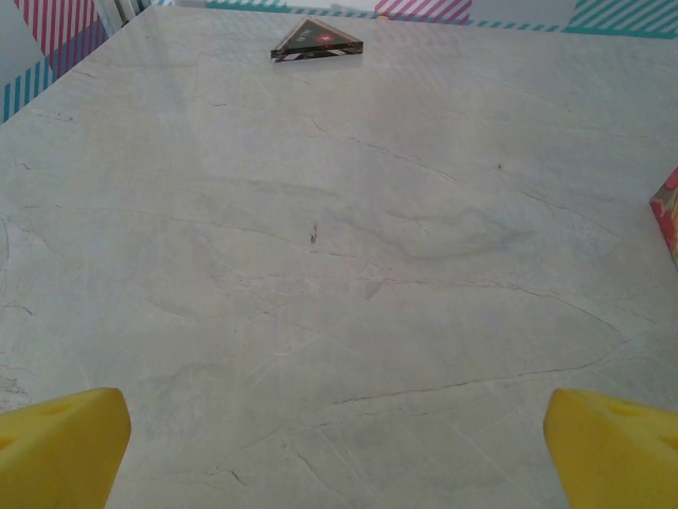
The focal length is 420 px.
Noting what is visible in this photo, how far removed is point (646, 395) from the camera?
149mm

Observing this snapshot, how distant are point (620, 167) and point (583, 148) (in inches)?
0.87

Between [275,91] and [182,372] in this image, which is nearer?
[182,372]

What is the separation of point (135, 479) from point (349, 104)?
0.771 feet

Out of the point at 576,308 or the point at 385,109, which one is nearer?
the point at 576,308

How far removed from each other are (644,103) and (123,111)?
345 mm

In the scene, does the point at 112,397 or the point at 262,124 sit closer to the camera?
the point at 112,397

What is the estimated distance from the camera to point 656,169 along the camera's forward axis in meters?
0.23

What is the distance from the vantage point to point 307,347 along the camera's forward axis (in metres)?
0.16

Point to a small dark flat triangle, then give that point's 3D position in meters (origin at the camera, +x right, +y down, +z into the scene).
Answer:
(316, 39), at (-0.013, -0.167, 0.321)

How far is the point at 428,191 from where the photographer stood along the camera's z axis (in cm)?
21.9

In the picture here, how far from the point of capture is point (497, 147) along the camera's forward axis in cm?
24.3

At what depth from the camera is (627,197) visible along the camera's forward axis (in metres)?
0.21

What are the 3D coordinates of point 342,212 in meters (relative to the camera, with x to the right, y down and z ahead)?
(0.005, -0.022, 0.210)

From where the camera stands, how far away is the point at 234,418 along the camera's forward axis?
0.15 m

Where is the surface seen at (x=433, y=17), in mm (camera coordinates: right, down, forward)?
(94, -223, 386)

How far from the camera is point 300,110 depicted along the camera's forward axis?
0.888 feet

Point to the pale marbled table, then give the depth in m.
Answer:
(339,265), 0.189 m

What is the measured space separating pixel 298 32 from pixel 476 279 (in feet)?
0.84
